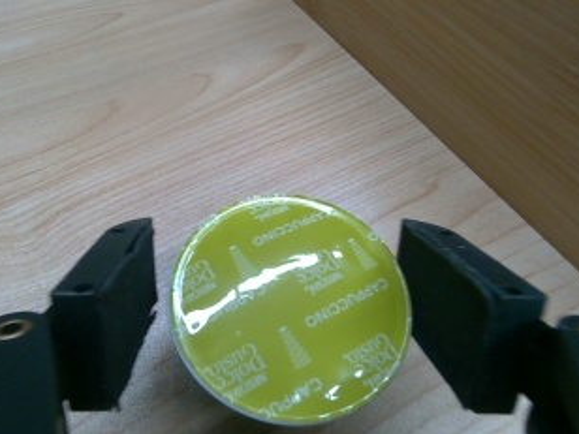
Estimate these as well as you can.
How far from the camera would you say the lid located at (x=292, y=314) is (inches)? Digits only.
3.0
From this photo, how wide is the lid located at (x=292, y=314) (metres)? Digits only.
0.045
